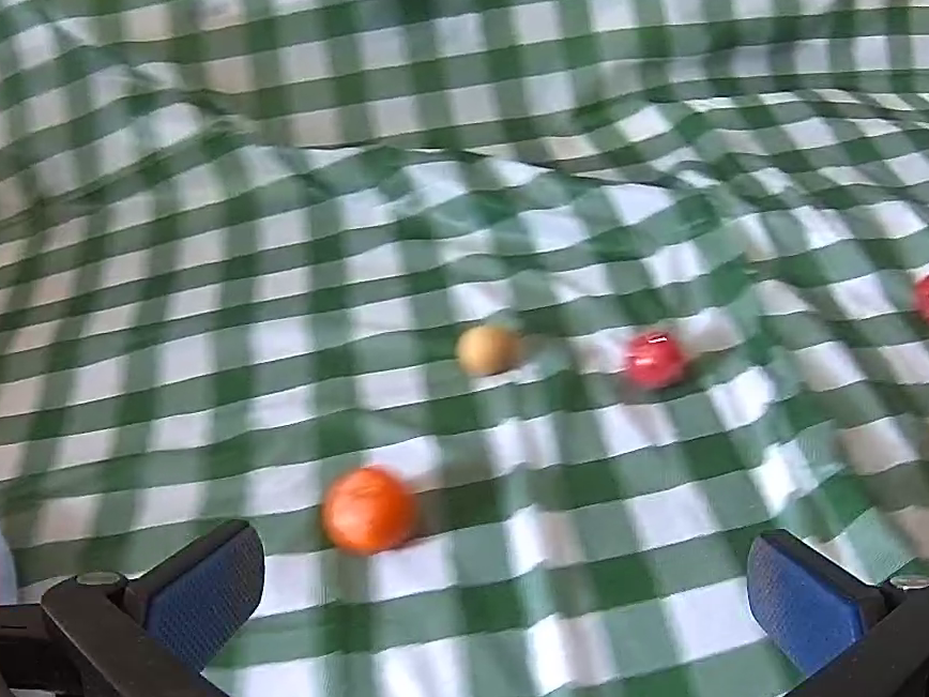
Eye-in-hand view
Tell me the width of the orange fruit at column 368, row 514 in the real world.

About 1.6 inches.

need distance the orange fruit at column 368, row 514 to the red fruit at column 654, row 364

About 6.2 inches.

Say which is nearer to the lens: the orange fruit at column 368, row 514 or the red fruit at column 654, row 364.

The orange fruit.

